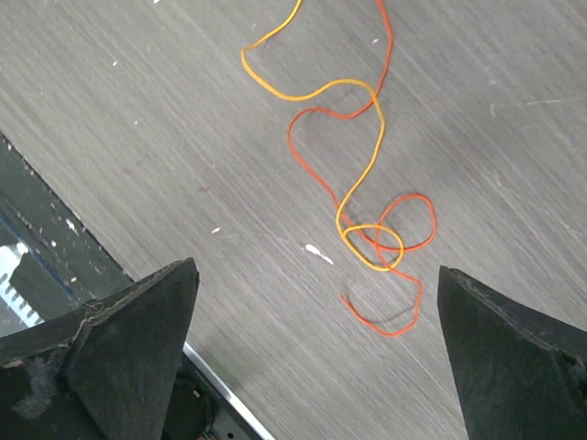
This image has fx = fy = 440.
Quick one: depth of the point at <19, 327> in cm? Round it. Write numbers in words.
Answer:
Forty-five centimetres
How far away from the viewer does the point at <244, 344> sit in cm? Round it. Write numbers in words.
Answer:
Thirty-nine centimetres
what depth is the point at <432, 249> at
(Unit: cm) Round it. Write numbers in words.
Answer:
Thirty-three centimetres
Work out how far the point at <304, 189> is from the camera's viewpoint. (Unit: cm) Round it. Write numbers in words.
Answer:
Thirty-four centimetres
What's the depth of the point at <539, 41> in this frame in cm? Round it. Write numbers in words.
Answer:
Twenty-eight centimetres
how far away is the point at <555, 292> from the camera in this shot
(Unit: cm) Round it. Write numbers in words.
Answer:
Thirty-one centimetres
